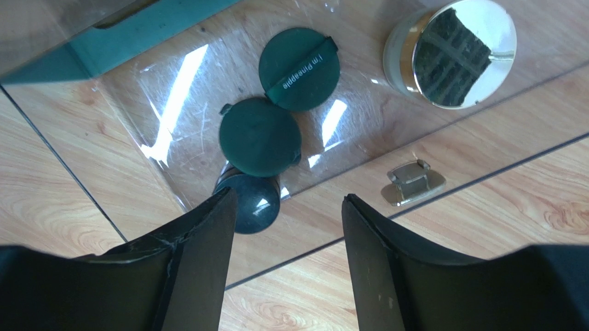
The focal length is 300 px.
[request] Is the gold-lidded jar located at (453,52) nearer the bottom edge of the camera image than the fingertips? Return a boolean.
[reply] False.
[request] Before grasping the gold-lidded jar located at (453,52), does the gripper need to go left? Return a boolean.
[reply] false
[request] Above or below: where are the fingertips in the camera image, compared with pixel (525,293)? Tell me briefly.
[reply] In the camera image, the fingertips are above pixel (525,293).
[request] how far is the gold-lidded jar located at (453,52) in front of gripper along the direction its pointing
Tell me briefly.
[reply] 2.3 inches along the approach axis.
